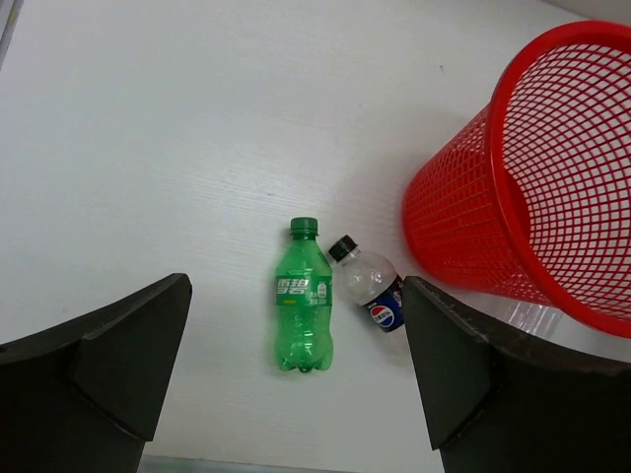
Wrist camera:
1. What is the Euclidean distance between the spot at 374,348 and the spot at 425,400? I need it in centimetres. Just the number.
34.8
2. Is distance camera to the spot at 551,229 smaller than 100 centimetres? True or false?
True.
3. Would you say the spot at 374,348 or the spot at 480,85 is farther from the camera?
spot at 480,85
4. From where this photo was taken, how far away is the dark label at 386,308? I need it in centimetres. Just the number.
41.2
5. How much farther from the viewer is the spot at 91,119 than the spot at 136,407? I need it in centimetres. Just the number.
31.0
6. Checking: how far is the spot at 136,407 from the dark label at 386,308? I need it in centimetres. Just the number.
33.4
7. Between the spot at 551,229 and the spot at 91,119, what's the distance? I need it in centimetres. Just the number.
55.5
